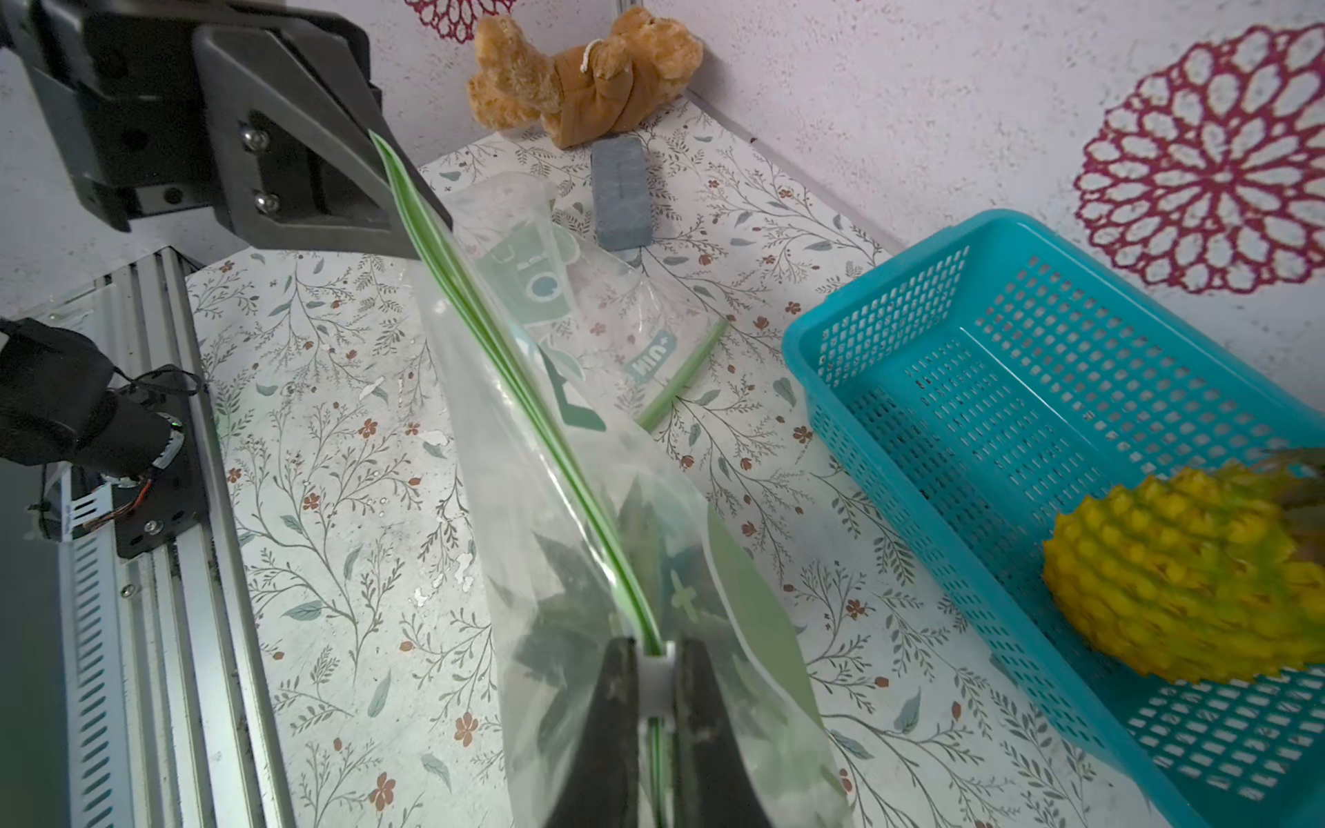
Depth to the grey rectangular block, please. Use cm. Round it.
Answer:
55cm
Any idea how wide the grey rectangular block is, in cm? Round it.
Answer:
7cm
